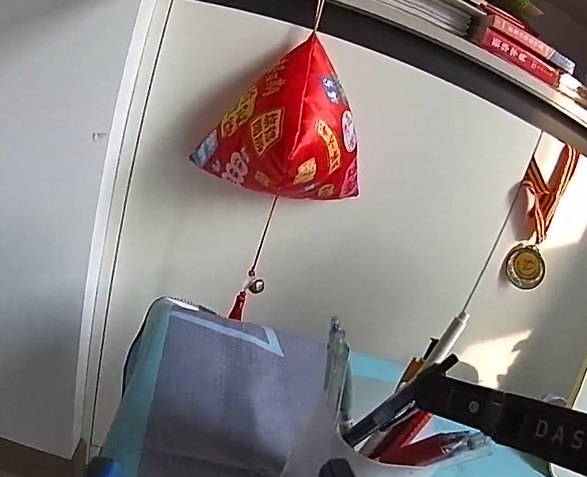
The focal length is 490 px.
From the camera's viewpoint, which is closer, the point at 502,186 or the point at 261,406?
the point at 261,406

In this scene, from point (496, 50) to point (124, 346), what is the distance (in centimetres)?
71.0

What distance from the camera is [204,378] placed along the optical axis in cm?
36.3

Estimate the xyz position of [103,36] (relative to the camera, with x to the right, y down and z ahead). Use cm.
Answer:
(-20.6, -24.5, 50.1)

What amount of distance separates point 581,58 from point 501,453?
2.870ft

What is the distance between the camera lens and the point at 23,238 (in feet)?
1.893

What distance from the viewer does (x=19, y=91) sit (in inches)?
20.20

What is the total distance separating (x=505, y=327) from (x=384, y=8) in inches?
20.09

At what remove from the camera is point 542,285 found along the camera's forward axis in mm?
706

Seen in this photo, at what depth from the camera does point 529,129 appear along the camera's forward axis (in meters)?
0.627

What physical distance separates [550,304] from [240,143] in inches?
21.88

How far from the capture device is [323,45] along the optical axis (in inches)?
22.89

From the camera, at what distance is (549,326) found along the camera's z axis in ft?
2.409

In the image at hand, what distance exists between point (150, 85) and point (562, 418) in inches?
23.07

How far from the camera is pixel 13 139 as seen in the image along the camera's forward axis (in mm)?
532

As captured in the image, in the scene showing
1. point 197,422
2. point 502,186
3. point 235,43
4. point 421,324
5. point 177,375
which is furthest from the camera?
point 421,324

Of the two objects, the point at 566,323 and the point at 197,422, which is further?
the point at 566,323

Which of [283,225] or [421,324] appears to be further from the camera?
[421,324]

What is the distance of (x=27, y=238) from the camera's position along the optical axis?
1.898ft

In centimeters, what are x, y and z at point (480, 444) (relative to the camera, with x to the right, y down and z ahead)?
(9.0, 9.0, 19.9)

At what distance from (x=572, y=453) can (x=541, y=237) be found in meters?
0.614

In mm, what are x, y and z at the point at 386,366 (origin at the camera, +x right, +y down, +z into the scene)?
(98, 127, 480)

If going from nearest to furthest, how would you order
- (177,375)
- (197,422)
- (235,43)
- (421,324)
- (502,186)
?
(197,422)
(177,375)
(235,43)
(502,186)
(421,324)
